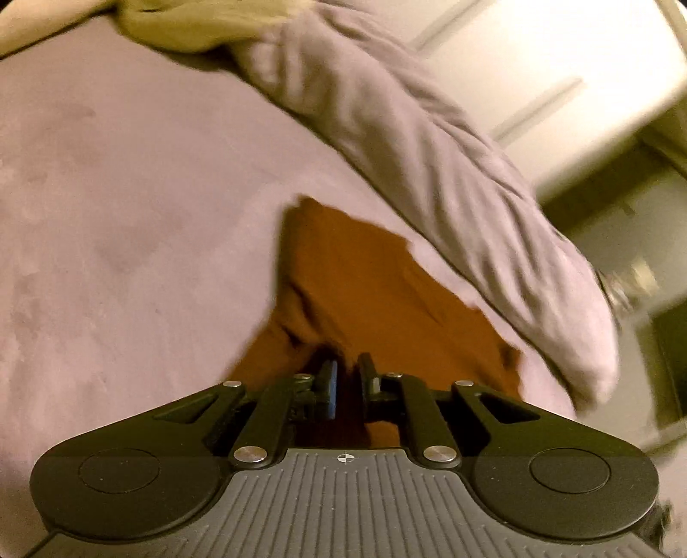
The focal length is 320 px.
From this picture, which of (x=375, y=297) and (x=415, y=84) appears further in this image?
(x=415, y=84)

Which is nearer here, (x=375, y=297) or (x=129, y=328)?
(x=129, y=328)

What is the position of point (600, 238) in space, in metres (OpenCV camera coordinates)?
(2.483, -0.434, 2.354)

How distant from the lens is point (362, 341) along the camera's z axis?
295mm

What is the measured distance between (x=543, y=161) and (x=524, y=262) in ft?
6.030

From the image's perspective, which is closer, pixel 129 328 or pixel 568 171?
pixel 129 328

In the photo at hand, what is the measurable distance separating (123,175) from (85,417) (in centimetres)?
19.8

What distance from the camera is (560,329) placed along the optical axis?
571 millimetres

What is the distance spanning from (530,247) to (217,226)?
1.793 feet

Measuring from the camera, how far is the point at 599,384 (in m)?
0.636

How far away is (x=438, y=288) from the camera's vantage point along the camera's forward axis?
445 millimetres

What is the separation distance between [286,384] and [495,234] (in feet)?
1.701

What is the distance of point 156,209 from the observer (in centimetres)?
23.1

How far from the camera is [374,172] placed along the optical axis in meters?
0.468

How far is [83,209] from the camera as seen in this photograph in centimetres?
18.2

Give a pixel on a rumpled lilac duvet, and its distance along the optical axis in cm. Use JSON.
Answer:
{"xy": [430, 163], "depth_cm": 45.9}

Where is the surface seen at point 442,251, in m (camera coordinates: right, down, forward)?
(0.161, -0.053, 0.512)

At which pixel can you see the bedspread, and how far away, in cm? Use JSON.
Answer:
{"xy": [120, 215], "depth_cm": 20.6}

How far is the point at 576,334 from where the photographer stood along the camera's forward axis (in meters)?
0.579
